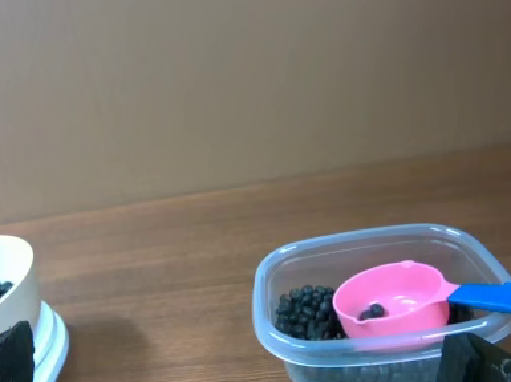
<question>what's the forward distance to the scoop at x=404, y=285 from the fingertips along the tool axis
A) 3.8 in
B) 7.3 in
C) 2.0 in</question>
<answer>B) 7.3 in</answer>
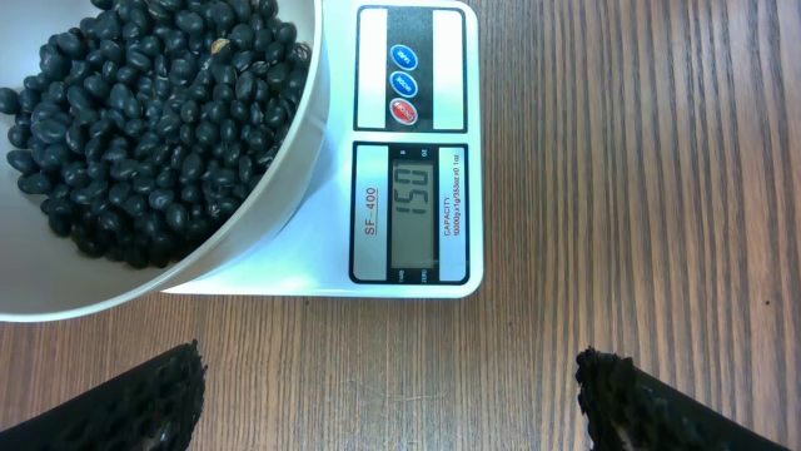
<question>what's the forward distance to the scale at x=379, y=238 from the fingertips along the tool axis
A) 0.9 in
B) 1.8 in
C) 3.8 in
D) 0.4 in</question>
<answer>C) 3.8 in</answer>
